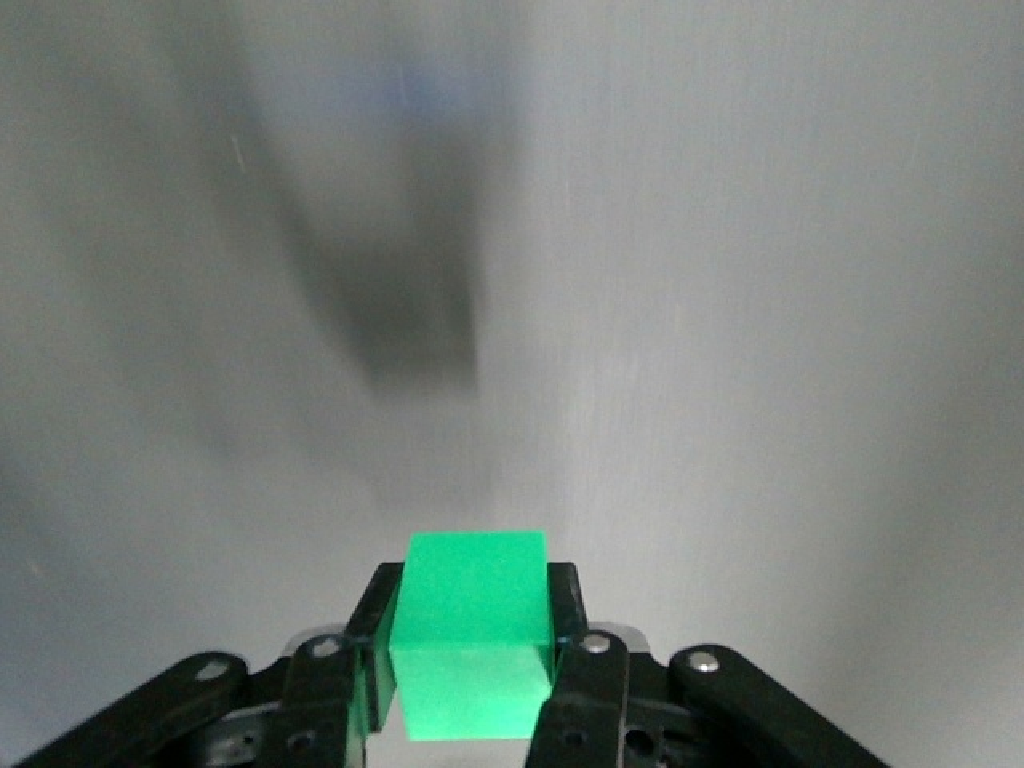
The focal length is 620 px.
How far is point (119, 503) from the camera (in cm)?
22.1
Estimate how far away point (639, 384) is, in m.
0.21
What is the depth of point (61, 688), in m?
0.28
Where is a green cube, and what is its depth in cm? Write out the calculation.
Location: (472, 632)
Opposite edges: (389, 637), (554, 634)
Span in the image = sqrt((554 - 389)**2 + (637 - 634)**2) = 165 px
Real span ~ 3.5 cm
Distance = focal length * real span / span in the image = 620 * 3.5 / 165 = 13.2 cm
